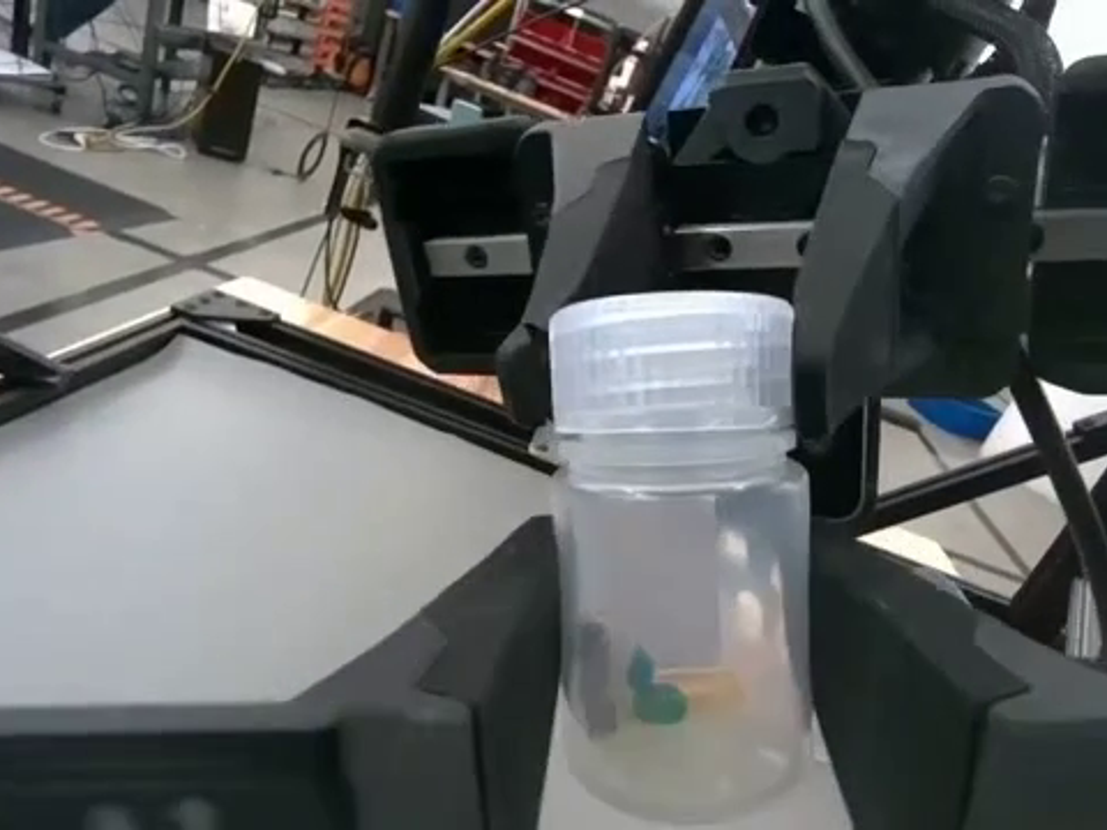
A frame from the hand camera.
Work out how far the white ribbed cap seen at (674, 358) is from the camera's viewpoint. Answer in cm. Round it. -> 9 cm.
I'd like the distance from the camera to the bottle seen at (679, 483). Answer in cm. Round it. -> 9 cm.
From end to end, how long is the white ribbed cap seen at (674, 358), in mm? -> 30 mm.
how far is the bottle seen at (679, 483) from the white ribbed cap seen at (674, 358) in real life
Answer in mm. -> 15 mm.
